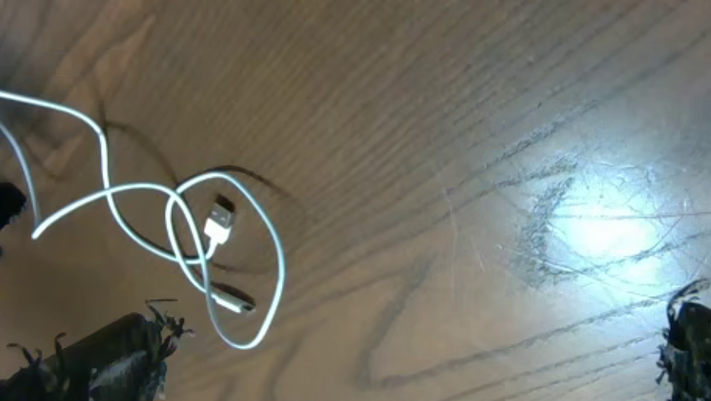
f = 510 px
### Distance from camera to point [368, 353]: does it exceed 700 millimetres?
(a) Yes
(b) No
b

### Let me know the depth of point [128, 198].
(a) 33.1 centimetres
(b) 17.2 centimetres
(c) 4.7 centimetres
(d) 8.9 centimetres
a

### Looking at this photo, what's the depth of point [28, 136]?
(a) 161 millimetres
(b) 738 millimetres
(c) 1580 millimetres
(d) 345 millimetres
d

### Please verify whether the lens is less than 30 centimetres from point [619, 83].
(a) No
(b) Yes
b

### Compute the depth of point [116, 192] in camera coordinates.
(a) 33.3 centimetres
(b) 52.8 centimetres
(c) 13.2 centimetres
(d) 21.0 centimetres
a

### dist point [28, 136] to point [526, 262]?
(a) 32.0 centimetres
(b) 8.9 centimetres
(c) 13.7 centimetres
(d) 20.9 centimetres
a

